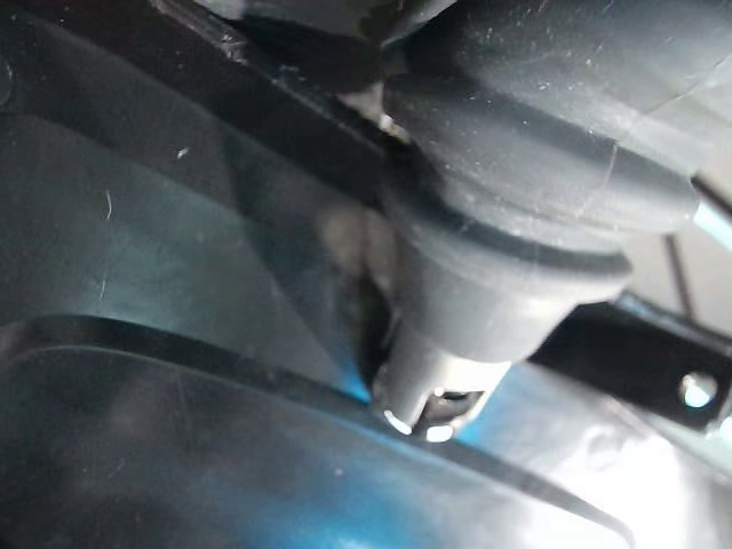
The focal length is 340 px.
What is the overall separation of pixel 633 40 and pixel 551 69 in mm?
16

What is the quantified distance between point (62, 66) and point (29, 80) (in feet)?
0.037

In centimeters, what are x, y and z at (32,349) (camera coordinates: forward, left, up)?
(11.9, 11.8, -2.2)

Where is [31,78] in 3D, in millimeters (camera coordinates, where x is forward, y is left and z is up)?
(103, 104, 62)

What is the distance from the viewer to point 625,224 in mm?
65

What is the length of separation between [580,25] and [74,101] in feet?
0.445

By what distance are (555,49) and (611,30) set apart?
0.011 metres

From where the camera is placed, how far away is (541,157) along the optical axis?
0.200 feet

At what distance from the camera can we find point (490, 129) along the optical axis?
0.060m

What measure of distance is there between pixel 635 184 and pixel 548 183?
1.6 centimetres

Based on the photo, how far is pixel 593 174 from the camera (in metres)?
0.061

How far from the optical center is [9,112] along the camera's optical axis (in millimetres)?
105

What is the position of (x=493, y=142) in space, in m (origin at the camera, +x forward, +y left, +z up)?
(0.061, -0.021, 0.025)

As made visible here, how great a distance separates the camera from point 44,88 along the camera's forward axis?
10.4cm

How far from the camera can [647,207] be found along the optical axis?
64mm

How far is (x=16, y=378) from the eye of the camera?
12.0 centimetres

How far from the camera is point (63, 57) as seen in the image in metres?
0.103
